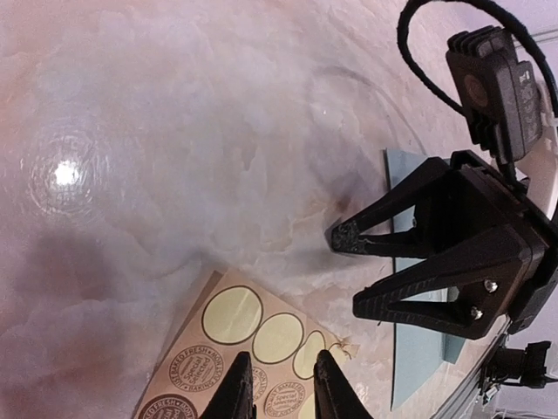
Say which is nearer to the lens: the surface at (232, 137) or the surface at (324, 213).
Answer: surface at (232, 137)
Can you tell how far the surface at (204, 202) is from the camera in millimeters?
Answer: 126
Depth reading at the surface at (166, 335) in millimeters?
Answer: 110
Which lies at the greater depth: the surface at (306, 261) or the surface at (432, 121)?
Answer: surface at (432, 121)
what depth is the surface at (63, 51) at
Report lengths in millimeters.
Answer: 89
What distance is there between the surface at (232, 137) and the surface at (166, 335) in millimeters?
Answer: 90
